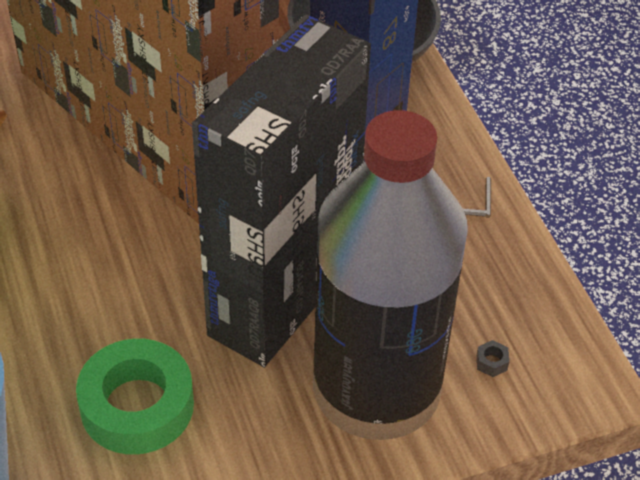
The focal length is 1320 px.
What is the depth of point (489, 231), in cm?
76.0
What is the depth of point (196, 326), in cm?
71.1
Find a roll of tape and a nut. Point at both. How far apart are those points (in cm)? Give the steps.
Roll of tape: at (142, 423), depth ≈ 64.8 cm
Nut: at (492, 351), depth ≈ 70.0 cm
Difference across the image ≈ 18.1 cm
Depth difference = 70.0 − 64.8 = 5.2 cm
Straight-line distance = √(difference across the image² + depth difference²) = √(18.1² + 5.2²) = 18.8 cm
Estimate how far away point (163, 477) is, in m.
0.650
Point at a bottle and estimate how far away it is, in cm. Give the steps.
Location: (387, 283)
Opposite edges: (317, 264), (458, 285)
Size in pixels = √((458 − 317)² + (285 − 264)²) = 143 px
Actual size ≈ 6.5 cm
Depth = focal length × actual size ÷ size in pixels = 1320 × 6.5 ÷ 143 = 60.0 cm
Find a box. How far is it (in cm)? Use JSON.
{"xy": [275, 181], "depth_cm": 59.8}
